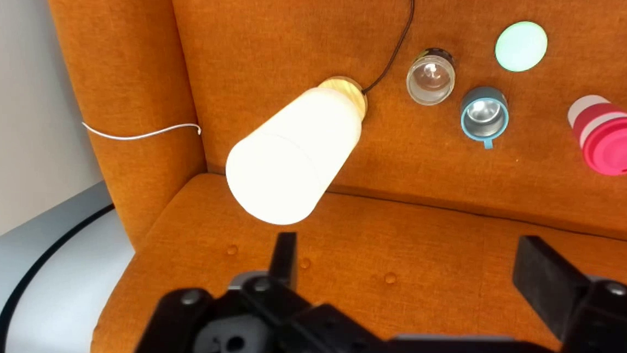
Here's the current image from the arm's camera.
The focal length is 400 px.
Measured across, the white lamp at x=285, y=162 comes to 14 cm.
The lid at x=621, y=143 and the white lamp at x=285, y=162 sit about 49 cm from each other.
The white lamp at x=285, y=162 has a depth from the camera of 56 cm.
